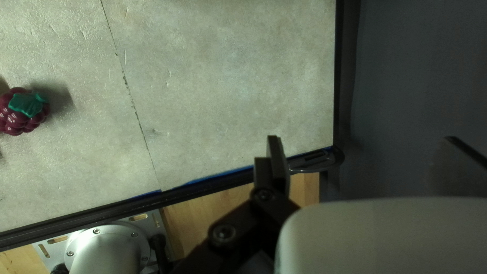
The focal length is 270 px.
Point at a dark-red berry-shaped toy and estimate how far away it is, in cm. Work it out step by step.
Location: (24, 104)
Edges: (24, 88), (24, 132)
Span in the image = 132 - 88 = 44 px
True span ≈ 5.0 cm
Depth = focal length · true span / span in the image = 270 · 5.0 / 44 = 30.7 cm
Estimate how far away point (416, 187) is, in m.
0.412
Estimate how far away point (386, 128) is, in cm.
44.0
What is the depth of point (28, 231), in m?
0.391
